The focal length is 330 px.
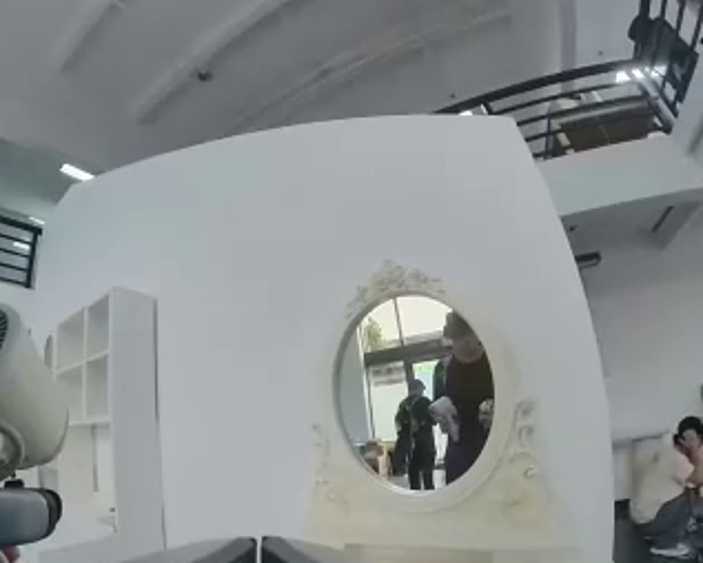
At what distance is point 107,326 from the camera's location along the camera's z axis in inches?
51.89

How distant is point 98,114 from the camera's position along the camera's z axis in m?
4.084

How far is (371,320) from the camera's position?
1052 mm

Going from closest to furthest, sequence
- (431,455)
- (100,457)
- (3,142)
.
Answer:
(431,455), (100,457), (3,142)

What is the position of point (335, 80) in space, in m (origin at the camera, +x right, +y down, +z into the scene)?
(-0.122, -3.023, 5.009)

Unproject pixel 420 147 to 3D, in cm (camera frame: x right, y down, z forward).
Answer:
(23.7, -45.4, 117.8)

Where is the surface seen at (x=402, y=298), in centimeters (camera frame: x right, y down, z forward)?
(15.3, 4.7, 103.5)

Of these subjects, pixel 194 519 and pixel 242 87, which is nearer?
pixel 194 519

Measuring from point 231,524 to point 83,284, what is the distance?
7.082 feet

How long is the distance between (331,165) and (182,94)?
456.6 centimetres

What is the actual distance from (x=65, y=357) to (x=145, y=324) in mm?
634

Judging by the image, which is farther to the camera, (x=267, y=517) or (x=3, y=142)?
(x=3, y=142)

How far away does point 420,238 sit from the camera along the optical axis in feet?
3.475

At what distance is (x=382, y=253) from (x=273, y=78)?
4891 millimetres

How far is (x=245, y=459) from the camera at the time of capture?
104.0 centimetres

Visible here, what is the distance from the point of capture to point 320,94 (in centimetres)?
520.7

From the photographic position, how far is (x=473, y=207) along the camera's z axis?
1033mm

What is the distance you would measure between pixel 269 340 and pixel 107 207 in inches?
80.93

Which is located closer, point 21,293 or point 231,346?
point 231,346

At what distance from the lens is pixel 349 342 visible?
1.056m

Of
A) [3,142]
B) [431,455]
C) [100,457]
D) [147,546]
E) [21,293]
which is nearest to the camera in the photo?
[431,455]

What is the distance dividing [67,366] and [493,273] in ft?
6.744

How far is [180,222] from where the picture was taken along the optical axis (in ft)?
5.437
